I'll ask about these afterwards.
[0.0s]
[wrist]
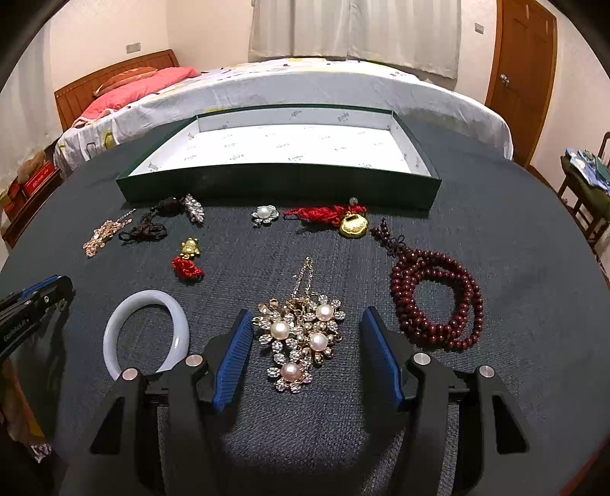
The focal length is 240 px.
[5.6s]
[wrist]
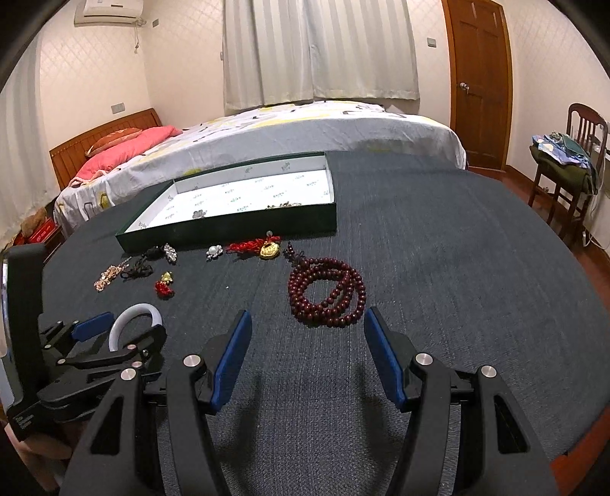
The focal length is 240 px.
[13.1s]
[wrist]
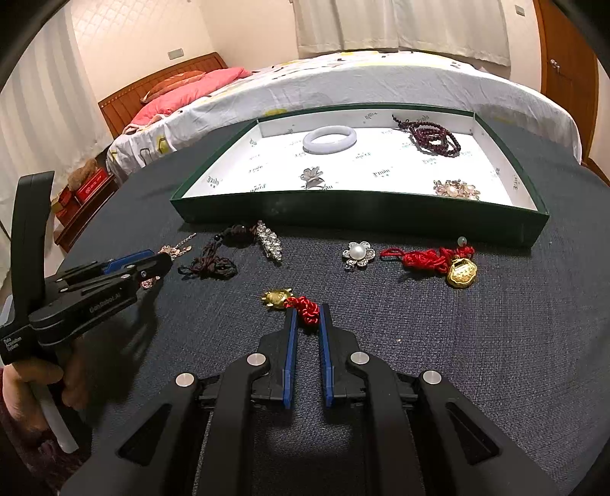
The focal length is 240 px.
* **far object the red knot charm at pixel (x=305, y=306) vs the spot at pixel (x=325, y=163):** the spot at pixel (x=325, y=163)
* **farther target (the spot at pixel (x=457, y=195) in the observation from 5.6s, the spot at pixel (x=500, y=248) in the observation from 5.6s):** the spot at pixel (x=457, y=195) in the observation from 5.6s
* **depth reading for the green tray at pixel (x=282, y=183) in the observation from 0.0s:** 7 inches
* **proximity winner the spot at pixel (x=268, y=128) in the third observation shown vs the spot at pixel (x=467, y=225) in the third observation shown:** the spot at pixel (x=467, y=225) in the third observation shown
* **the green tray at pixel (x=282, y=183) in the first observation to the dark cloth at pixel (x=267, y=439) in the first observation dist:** 7 inches
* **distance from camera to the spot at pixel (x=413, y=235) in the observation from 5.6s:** 9 inches
